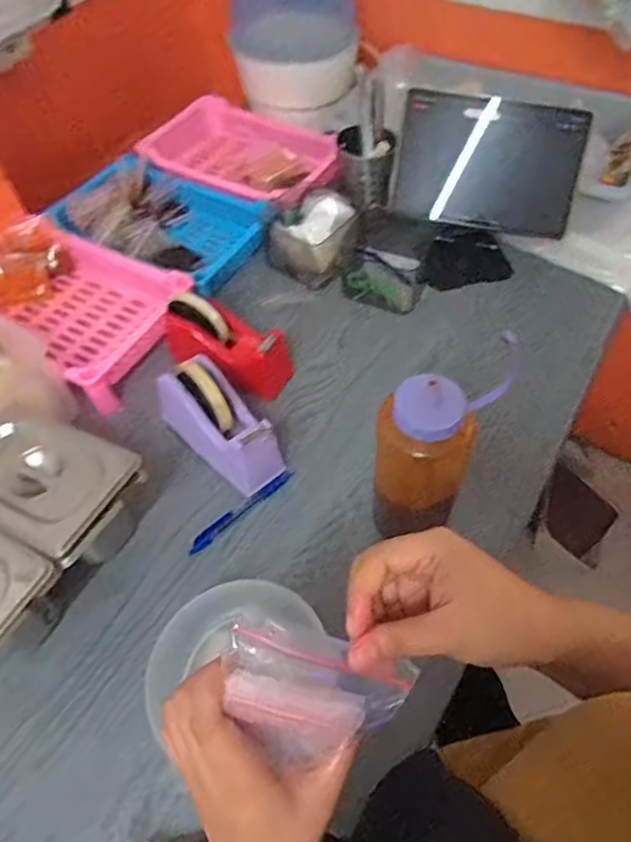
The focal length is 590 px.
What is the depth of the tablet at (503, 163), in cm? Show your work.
Edge pixels: (397, 147), (579, 176)
True size across the view ~ 25.3 cm
Size in the image = sqrt((579 - 397)**2 + (176 - 147)**2) = 184 px
Distance = focal length * true size / size in the image = 590 * 25.3 / 184 = 81.1 cm
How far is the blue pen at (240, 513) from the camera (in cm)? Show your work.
Edge pixels: (188, 552), (290, 471)
True size across the view ~ 14.4 cm
Size in the image = sqrt((290 - 188)**2 + (552 - 471)**2) = 130 px
Distance = focal length * true size / size in the image = 590 * 14.4 / 130 = 65.4 cm
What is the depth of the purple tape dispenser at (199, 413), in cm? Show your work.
Edge pixels: (167, 372), (271, 481)
True size across the view ~ 16.7 cm
Size in the image = sqrt((271 - 167)**2 + (481 - 372)**2) = 151 px
Distance = focal length * true size / size in the image = 590 * 16.7 / 151 = 65.3 cm
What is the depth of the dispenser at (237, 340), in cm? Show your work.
Edge pixels: (165, 317), (293, 375)
True size across the view ~ 17.2 cm
Size in the image = sqrt((293 - 165)**2 + (375 - 317)**2) = 141 px
Distance = focal length * true size / size in the image = 590 * 17.2 / 141 = 72.0 cm
